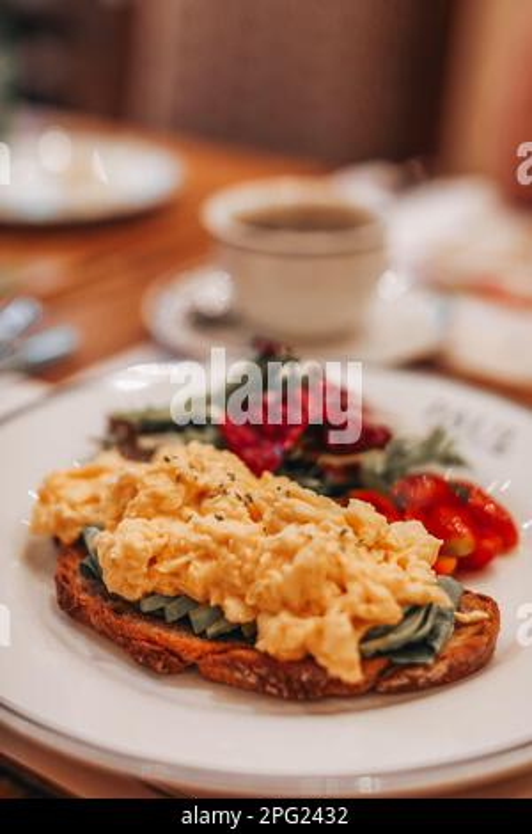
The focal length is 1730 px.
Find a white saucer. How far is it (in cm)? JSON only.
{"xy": [376, 343], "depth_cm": 85.0}
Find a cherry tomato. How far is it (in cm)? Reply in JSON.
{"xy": [488, 513], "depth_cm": 65.8}
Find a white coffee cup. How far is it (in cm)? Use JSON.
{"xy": [297, 256], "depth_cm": 82.8}
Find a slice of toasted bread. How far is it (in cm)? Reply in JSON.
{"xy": [254, 662], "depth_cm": 57.4}
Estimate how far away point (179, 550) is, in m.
0.58
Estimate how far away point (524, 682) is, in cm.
57.6
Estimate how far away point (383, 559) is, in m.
0.58
